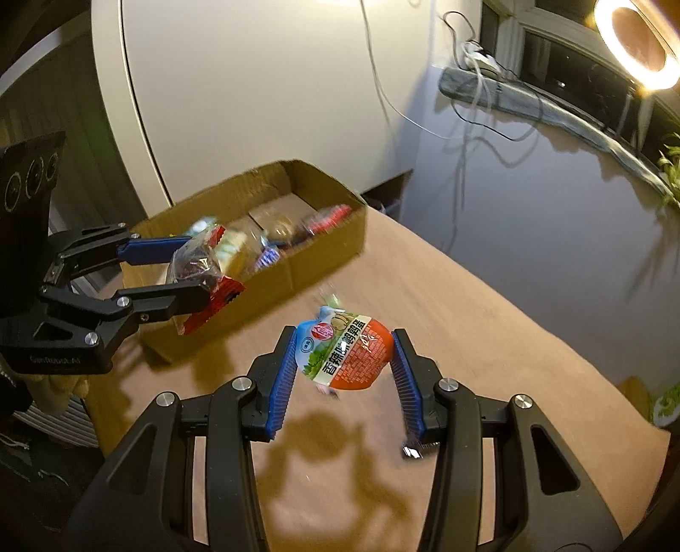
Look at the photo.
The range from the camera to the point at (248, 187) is 33 cm.
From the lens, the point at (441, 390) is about 7 cm away.
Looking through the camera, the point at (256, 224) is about 33 cm away.
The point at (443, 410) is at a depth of 7 cm.
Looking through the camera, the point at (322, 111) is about 41 cm away.
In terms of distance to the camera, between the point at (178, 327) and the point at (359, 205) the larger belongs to the point at (359, 205).
